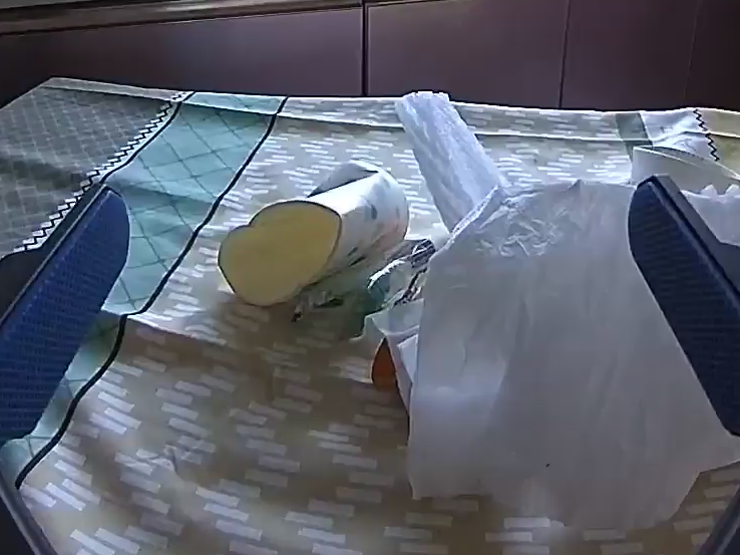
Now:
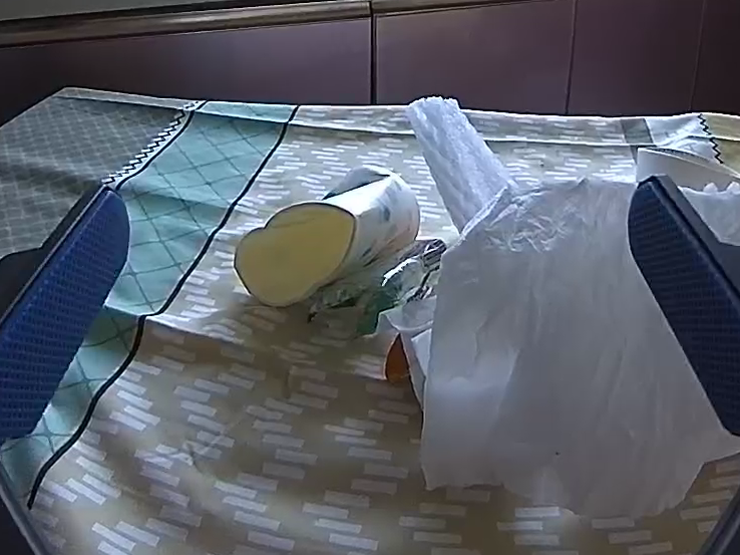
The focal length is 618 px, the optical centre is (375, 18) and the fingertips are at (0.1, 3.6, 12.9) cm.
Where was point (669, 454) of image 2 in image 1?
[660, 466]
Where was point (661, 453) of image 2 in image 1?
[652, 465]
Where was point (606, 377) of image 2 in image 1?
[598, 386]
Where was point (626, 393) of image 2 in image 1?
[617, 403]
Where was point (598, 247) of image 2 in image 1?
[591, 251]
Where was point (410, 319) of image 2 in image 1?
[397, 323]
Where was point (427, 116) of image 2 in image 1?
[417, 111]
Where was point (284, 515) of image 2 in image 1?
[266, 523]
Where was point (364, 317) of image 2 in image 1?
[350, 319]
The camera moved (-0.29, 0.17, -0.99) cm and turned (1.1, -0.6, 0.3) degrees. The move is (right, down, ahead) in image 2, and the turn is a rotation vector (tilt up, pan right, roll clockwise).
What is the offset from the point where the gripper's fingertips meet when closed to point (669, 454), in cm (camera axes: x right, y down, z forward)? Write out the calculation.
In image 1: (660, 466)
Lens distortion: too large to triangulate
Depth by eye ≈ 15.2 cm
Right of the camera ≈ 9.9 cm
Down from the camera ≈ 14.7 cm
Offset = (right, down, depth) - fingertips = (9.9, 14.7, 15.2) - (0.1, 3.6, 12.9) = (9.8, 11.1, 2.3) cm
Between the fingers? no
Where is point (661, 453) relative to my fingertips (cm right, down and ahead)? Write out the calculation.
In image 1: (652, 465)
Lens distortion: too large to triangulate
Depth by eye ≈ 15.3 cm
Right of the camera ≈ 9.6 cm
Down from the camera ≈ 14.6 cm
Offset = (right, down, depth) - fingertips = (9.6, 14.6, 15.3) - (0.1, 3.6, 12.9) = (9.5, 11.0, 2.4) cm
Between the fingers? no
